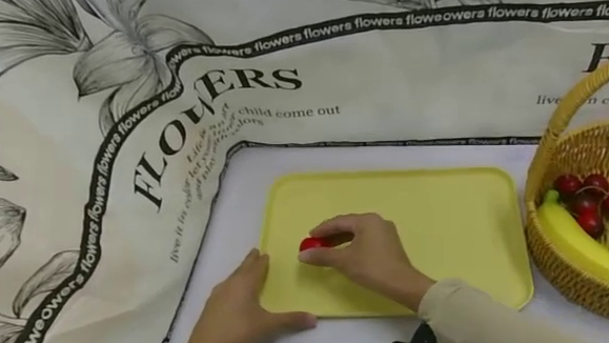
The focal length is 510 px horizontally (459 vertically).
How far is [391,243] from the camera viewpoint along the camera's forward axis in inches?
18.60

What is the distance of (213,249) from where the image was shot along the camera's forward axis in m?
0.625

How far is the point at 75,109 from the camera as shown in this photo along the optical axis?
0.449 meters

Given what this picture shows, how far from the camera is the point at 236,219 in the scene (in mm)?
647

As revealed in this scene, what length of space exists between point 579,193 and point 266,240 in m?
0.367

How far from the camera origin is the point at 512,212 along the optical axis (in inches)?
22.41

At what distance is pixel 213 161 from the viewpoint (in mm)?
666

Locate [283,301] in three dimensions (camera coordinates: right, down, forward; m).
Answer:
(-0.024, 0.158, 0.549)

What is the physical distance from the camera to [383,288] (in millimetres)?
446

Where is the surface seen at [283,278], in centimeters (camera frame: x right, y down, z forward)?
(-2.5, 13.6, 57.8)

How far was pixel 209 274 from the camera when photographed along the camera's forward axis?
0.598 metres

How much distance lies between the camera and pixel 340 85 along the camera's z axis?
638 mm

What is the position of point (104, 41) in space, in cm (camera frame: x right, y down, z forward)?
(-15.5, -11.0, 44.6)
